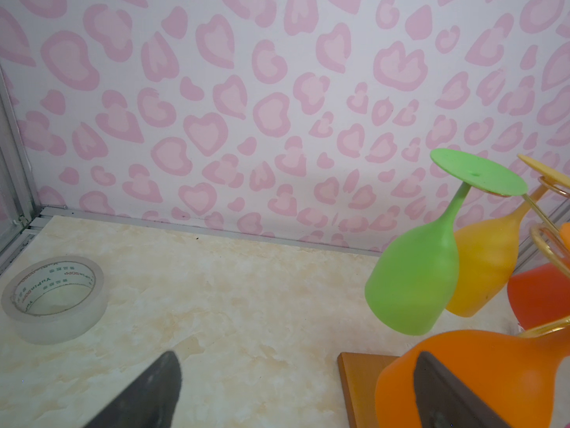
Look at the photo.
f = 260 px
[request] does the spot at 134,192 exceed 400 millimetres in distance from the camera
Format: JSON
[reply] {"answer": true}
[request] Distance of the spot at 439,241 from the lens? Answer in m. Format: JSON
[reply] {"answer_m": 0.245}
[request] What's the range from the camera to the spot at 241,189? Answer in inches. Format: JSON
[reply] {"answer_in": 21.4}
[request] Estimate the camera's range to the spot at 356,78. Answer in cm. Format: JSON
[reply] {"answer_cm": 44.9}
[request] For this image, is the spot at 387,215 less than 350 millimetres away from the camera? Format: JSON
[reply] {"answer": false}
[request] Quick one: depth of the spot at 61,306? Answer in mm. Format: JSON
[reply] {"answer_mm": 379}
